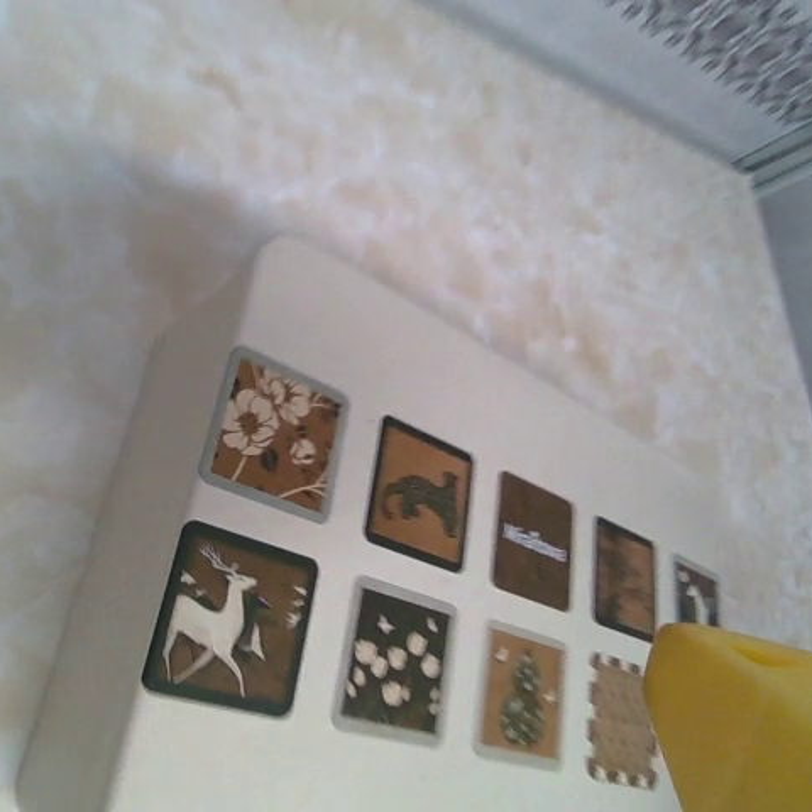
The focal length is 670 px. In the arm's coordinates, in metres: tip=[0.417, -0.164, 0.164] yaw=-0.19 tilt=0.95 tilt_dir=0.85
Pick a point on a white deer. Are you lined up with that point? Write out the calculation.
White deer: pixel (213, 630)
Spot straight below the gripper: (128, 645)
Offset right in the picture ≈ 0.018 m
Offset up in the picture ≈ 0.003 m
Picture right, in the arm's axes = (cos(yaw), sin(yaw)) = (cos(-0.19), sin(-0.19)) = (0.982, -0.189)
Picture up, in the arm's axes = (-sin(yaw), cos(yaw)) = (0.189, 0.982)
Move = offset right * picture right + offset up * picture up = 0.018 * (0.982, -0.189) + 0.003 * (0.189, 0.982) = (0.018, 0.000) m
Target = tip + move = (0.417, -0.164) + (0.018, 0.000) = (0.435, -0.164) m
Distance to move = sqrt(0.018^2 + 0.000^2) = 0.018 m
Lined up (within 0.02 m)? 0.018 < 0.02, so yes
